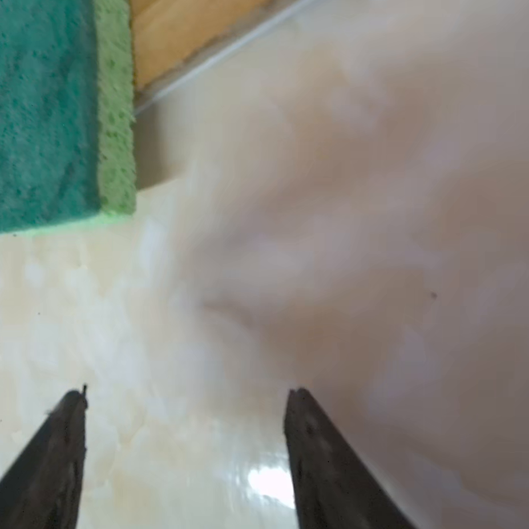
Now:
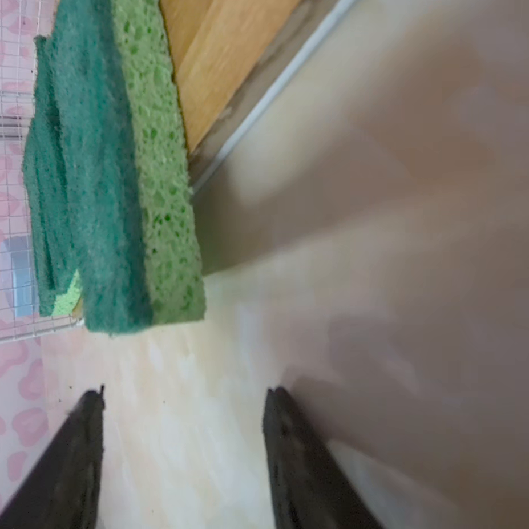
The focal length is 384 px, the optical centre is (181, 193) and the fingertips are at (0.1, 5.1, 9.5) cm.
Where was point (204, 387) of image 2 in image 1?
[95, 291]
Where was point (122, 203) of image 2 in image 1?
[86, 112]
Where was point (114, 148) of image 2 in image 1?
[83, 65]
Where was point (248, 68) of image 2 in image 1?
[208, 37]
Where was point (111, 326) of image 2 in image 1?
[51, 216]
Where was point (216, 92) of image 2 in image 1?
[174, 47]
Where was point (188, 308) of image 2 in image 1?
[124, 207]
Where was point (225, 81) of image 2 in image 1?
[185, 41]
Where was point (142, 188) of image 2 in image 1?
[100, 105]
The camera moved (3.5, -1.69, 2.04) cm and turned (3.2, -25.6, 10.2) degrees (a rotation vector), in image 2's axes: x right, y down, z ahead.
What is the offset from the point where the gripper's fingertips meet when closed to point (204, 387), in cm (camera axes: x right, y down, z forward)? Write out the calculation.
Same point in image 1: (95, 291)
Lens distortion: small
Without the rotation = (95, 291) rotated by (-3.2, 25.6, -10.2) degrees = (290, 314)
Parallax in x = 290 - 204 = 86 px
Pixels from centre = 290 - 181 = 109 px
Depth = (focal length * move right - pixels from centre * move ahead) / parallax = (384 * 3.5 - 109 * 2.04) / 86 = (1344 - 222.36) / 86 = 1121.64 / 86 = 13.0 cm
Right of the camera: about 0.8 cm
Down from the camera: about 6.1 cm
Offset = (right, down, depth) - fingertips = (0.8, 6.1, 13.0) - (0.1, 5.1, 9.5) = (0.7, 1.0, 3.5) cm
Between the fingers? no
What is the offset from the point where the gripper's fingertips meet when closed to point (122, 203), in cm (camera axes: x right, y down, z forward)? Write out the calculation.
Same point in image 1: (86, 112)
Lens distortion: small
Without the rotation = (86, 112) rotated by (-3.2, 25.6, -10.2) degrees = (249, 138)
Parallax in x = 249 - 122 = 127 px
Pixels from centre = 249 - 181 = 68 px
Depth = (focal length * move right - pixels from centre * move ahead) / parallax = (384 * 3.5 - 68 * 2.04) / 127 = (1344 - 138.72) / 127 = 1205.28 / 127 = 9.5 cm
Right of the camera = (x - centre x) * depth / focal length = (122 - 181) * 9.5 / 384 = -1.5 cm
Down from the camera = (y - centre y) * depth / focal length = (203 - 193) * 9.5 / 384 = 0.2 cm
Offset = (right, down, depth) - fingertips = (-1.5, 0.2, 9.5) - (0.1, 5.1, 9.5) = (-1.6, -4.9, 0.0) cm
Between the fingers? no
